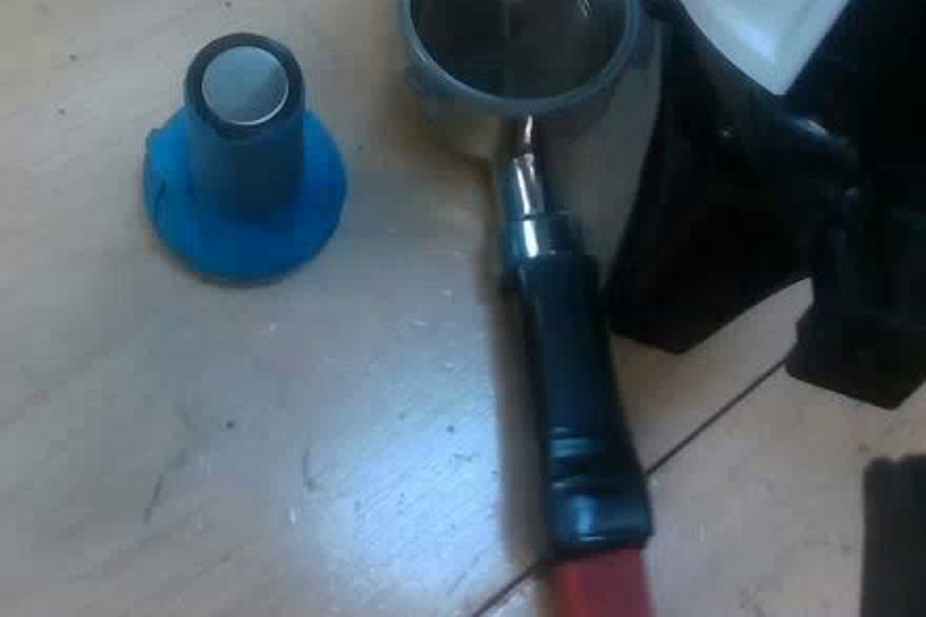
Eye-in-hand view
(1) Estimate depth: the handle at (596, 502). Round it. Answer in a sentence.
Solution: The handle at (596, 502) sits about 29 centimeters away.
(2) wondering how long the handle at (596, 502) is
Round it. Tell me briefly.
Solution: Around 7 centimeters long.
(3) What's the grasp width for the handle at (596, 502)? Round it. Tell me briefly.
Solution: About 2 centimeters.
